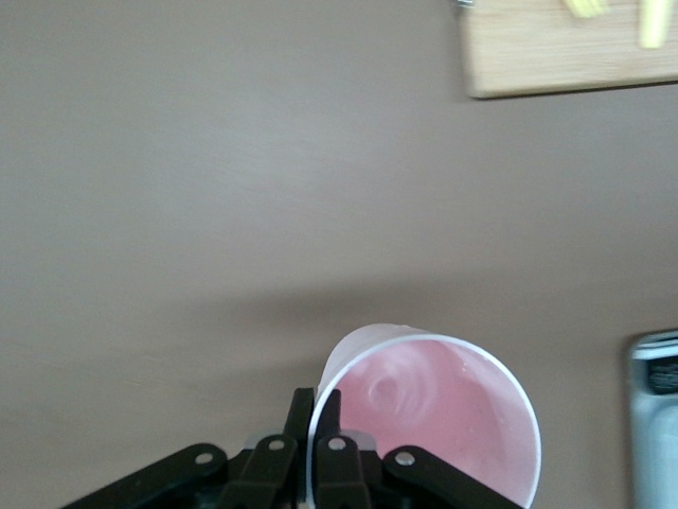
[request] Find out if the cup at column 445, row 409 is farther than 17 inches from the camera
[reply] no
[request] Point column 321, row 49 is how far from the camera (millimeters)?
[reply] 299 millimeters.
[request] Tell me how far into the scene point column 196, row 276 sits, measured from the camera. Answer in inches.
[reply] Looks like 12.1 inches.
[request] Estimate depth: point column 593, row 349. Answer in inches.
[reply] 13.4 inches.
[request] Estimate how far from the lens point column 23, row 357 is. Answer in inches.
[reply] Roughly 11.9 inches from the viewpoint.
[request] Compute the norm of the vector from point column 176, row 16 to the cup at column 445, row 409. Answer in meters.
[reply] roughly 0.311 meters
